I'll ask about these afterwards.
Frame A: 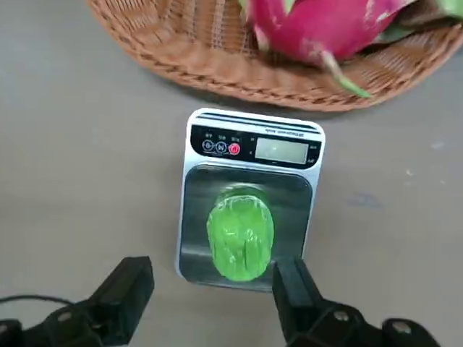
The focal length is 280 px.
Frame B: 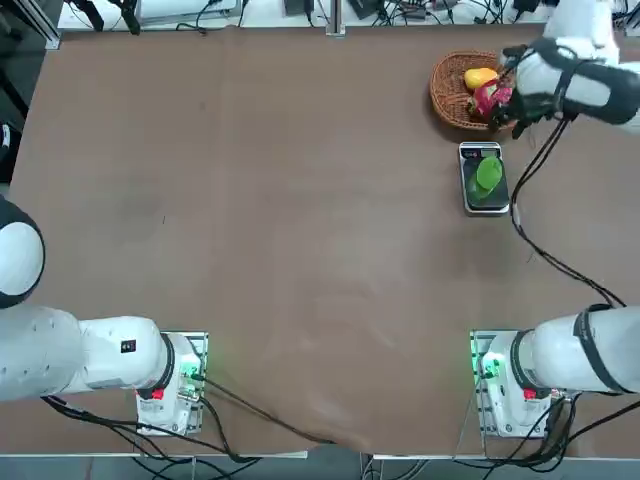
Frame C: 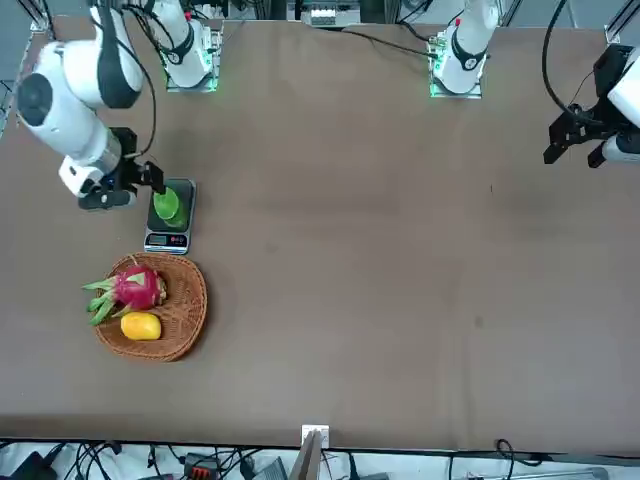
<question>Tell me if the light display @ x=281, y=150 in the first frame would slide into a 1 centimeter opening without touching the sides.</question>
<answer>no</answer>
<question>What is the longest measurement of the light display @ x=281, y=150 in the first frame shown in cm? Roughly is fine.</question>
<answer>roughly 5 centimeters</answer>
